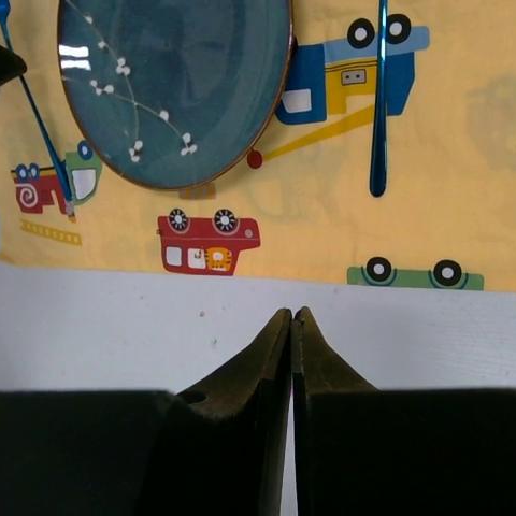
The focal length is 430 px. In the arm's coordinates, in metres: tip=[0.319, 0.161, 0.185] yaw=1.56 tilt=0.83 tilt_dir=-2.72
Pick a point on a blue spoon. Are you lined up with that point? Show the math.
Blue spoon: pixel (378, 149)
Going straight down, the gripper lands at: (398, 259)
Gap right in the picture ≈ -0.014 m
Gap up in the picture ≈ 0.073 m
Picture right, in the arm's axes = (cos(yaw), sin(yaw)) = (cos(1.56), sin(1.56)) = (0.011, 1.000)
Picture up, in the arm's axes = (-sin(yaw), cos(yaw)) = (-1.000, 0.011)
Move = gap right × picture right + gap up × picture up = -0.014 × (0.011, 1.000) + 0.073 × (-1.000, 0.011) = (-0.073, -0.013) m
Goal = tip + move = (0.319, 0.161) + (-0.073, -0.013) = (0.246, 0.148) m
Distance to move = √((-0.073)² + (-0.013)²) = 0.074 m
Lined up (within 0.02 m)? 0.074 ≥ 0.02, so no
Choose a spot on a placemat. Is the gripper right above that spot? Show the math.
Placemat: pixel (496, 203)
Going straight down, the gripper lands at: (398, 259)
Gap right in the picture ≈ 0.060 m
Gap up in the picture ≈ 0.038 m
Picture right, in the arm's axes = (cos(yaw), sin(yaw)) = (cos(1.56), sin(1.56)) = (0.011, 1.000)
Picture up, in the arm's axes = (-sin(yaw), cos(yaw)) = (-1.000, 0.011)
Move = gap right × picture right + gap up × picture up = 0.060 × (0.011, 1.000) + 0.038 × (-1.000, 0.011) = (-0.037, 0.060) m
Goal = tip + move = (0.319, 0.161) + (-0.037, 0.060) = (0.282, 0.221) m
Distance to move = √((-0.037)² + 0.060²) = 0.070 m
Lined up (within 0.02 m)? 0.070 ≥ 0.02, so no
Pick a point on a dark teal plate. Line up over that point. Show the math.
Dark teal plate: pixel (173, 83)
Going straight down, the gripper lands at: (398, 259)
Gap right in the picture ≈ -0.173 m
Gap up in the picture ≈ 0.132 m
Picture right, in the arm's axes = (cos(yaw), sin(yaw)) = (cos(1.56), sin(1.56)) = (0.011, 1.000)
Picture up, in the arm's axes = (-sin(yaw), cos(yaw)) = (-1.000, 0.011)
Move = gap right × picture right + gap up × picture up = -0.173 × (0.011, 1.000) + 0.132 × (-1.000, 0.011) = (-0.134, -0.172) m
Goal = tip + move = (0.319, 0.161) + (-0.134, -0.172) = (0.185, -0.011) m
Distance to move = √((-0.134)² + (-0.172)²) = 0.218 m
Lined up before the move (within 0.02 m)? 0.218 ≥ 0.02, so no
